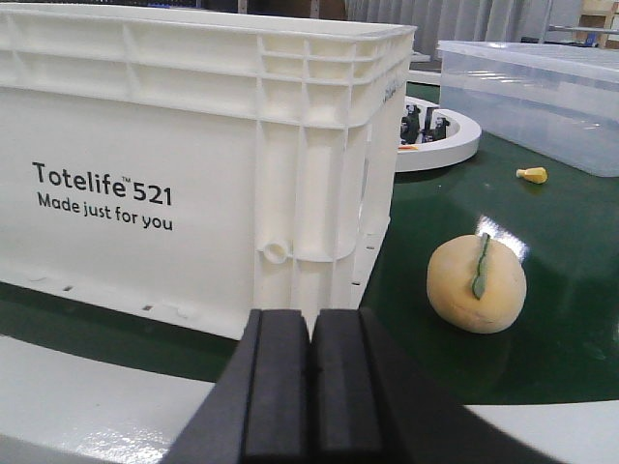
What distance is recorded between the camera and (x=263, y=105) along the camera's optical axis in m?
0.30

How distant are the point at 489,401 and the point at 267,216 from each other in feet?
0.64

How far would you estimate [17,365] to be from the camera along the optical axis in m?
0.29

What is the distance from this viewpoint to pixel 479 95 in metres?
1.10

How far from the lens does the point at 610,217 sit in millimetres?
656

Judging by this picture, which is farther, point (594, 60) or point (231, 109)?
point (594, 60)

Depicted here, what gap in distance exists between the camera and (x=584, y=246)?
1.852 feet

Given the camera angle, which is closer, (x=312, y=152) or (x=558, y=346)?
(x=312, y=152)

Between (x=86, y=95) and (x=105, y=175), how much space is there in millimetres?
58

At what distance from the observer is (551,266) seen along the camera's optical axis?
51.6 centimetres

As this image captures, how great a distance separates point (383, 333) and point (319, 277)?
0.23 m

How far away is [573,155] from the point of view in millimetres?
860

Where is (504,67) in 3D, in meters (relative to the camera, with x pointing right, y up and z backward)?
(0.406, 0.311, -0.997)

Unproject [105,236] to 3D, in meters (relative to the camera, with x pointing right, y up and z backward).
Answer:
(-0.157, -0.015, -0.373)

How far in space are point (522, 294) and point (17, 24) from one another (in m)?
0.41

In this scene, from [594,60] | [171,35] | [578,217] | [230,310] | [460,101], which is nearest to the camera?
[171,35]

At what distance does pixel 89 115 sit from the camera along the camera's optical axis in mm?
335
